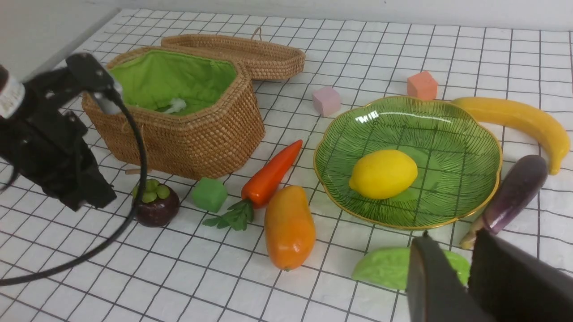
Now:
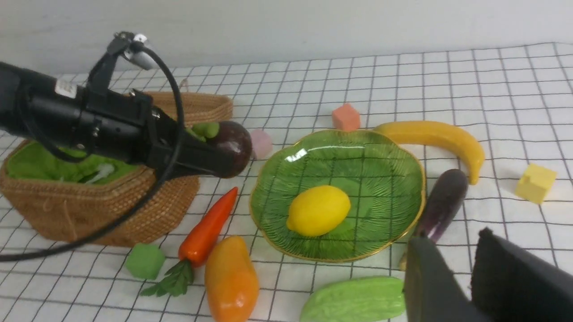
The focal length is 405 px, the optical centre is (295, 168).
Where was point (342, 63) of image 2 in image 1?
[422, 29]
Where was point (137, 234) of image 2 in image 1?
[204, 168]
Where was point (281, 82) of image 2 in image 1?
[355, 42]
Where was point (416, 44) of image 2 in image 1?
[509, 20]
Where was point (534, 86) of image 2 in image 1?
out of view
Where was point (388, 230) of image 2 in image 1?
[454, 206]
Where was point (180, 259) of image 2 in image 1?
[242, 198]
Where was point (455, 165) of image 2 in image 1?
[536, 152]
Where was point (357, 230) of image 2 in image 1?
[420, 201]
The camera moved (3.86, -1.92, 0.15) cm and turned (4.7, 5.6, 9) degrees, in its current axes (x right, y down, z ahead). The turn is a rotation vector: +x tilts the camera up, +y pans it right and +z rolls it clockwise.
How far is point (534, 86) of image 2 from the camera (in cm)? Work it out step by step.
Same point in image 1: out of view, so can't triangulate
Depth by eye ≈ 72.0 cm
